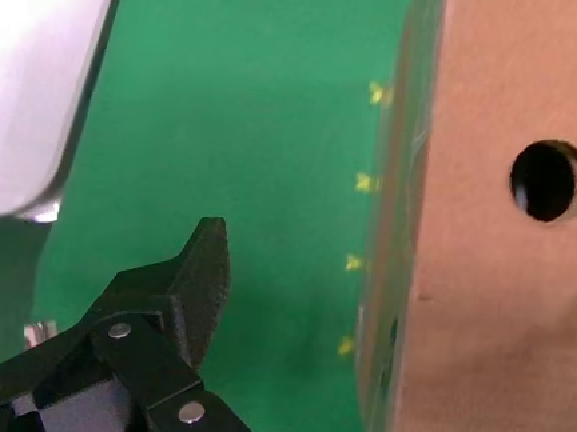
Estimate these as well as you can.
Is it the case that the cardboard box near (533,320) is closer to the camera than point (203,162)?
Yes.

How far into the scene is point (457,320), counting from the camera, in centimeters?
11.7 cm from the camera.

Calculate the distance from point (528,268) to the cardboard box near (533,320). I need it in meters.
approx 0.011 m

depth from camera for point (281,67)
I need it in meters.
That's 0.383 m.

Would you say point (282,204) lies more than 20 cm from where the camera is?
Yes.

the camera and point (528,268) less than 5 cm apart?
No.

